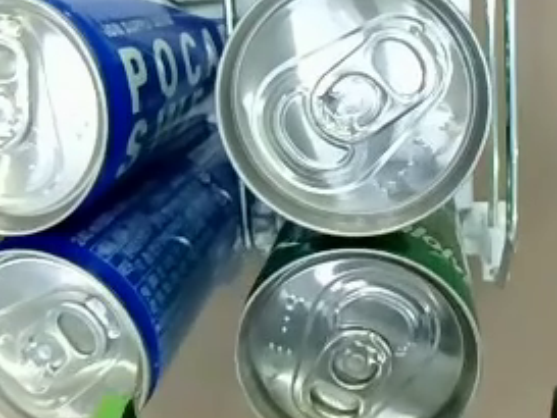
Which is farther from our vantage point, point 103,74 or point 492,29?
point 492,29

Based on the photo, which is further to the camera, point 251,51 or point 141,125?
point 141,125

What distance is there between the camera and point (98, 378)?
0.161 m

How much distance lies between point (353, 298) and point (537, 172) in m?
0.155

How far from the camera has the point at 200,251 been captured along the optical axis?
20.0 cm

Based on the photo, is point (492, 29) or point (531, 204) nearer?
point (492, 29)

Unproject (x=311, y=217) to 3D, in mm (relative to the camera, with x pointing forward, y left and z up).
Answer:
(139, -6, -2)

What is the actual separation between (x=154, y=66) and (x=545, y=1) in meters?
0.157

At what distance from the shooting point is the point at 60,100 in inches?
5.62

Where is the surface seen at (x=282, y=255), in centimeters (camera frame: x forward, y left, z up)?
(15.2, -0.1, -1.0)

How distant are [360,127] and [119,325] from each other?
68mm

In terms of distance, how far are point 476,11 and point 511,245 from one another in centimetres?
9.0

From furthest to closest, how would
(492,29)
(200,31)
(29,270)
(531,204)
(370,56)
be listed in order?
1. (531,204)
2. (492,29)
3. (200,31)
4. (29,270)
5. (370,56)

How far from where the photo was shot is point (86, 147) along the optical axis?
0.475 ft

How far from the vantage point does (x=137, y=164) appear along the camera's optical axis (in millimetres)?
173

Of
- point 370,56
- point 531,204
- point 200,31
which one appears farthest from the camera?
point 531,204

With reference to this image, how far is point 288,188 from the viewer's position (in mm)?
139

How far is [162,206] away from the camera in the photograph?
0.634 ft

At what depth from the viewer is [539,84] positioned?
0.261 meters

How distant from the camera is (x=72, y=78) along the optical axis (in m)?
0.142

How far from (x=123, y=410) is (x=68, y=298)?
3.6 centimetres

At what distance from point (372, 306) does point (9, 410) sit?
94 millimetres

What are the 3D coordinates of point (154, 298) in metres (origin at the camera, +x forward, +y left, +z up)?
(0.164, 0.028, -0.020)
